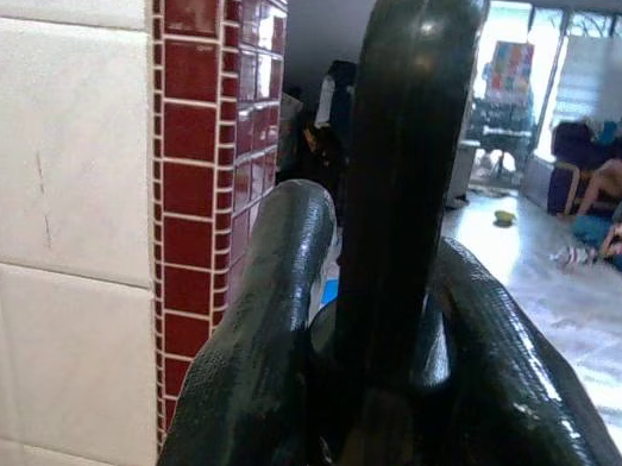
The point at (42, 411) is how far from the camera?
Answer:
Approx. 59.7 cm
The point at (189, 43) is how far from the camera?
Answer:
Approx. 40.3 cm
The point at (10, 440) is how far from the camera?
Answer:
Approx. 62.4 cm
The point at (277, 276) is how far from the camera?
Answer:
Approx. 7.1 cm
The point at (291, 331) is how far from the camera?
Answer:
Approx. 6.4 cm
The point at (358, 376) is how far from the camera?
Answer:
Approx. 6.1 cm
